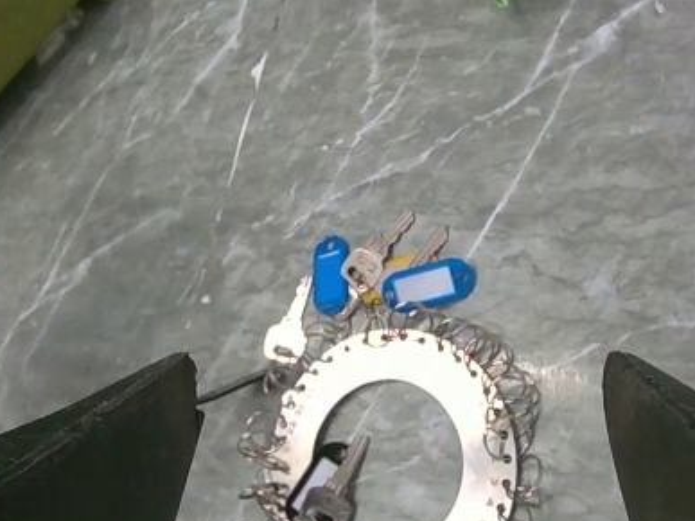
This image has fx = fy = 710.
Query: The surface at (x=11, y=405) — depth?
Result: About 52 cm.
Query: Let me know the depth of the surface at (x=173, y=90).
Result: About 53 cm.
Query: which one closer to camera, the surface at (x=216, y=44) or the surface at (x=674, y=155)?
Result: The surface at (x=674, y=155).
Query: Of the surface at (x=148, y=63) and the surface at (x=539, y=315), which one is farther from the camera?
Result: The surface at (x=148, y=63).
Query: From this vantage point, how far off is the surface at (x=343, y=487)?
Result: About 37 cm.
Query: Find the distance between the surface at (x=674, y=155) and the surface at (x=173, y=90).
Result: About 36 cm.
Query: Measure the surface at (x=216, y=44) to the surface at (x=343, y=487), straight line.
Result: About 33 cm.
